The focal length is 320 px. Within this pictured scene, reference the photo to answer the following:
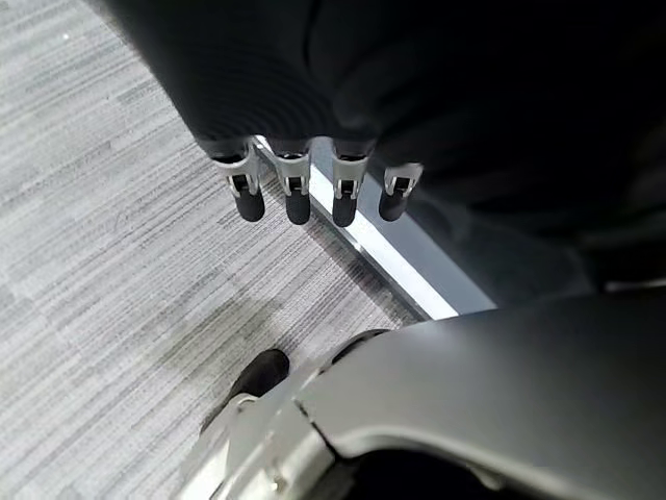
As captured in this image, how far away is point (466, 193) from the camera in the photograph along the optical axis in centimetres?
8.6

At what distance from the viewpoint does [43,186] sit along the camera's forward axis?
0.55 metres

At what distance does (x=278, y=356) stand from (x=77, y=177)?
1.555 ft

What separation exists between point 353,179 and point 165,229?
1.784ft

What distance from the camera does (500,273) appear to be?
0.460ft

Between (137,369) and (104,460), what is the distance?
139mm

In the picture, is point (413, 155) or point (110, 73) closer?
point (413, 155)

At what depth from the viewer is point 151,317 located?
21.47 inches

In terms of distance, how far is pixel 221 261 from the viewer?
1.942 feet

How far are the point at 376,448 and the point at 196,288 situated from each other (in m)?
0.55

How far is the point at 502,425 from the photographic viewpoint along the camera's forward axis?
68 millimetres

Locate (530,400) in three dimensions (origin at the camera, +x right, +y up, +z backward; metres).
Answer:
(0.040, -0.028, -0.068)

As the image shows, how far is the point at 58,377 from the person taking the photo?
0.50 metres

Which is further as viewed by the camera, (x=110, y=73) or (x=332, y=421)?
(x=110, y=73)

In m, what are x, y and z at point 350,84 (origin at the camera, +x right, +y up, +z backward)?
(0.002, 0.037, -0.065)

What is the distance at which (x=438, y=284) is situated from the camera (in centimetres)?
51.7

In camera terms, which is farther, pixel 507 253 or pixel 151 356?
pixel 151 356
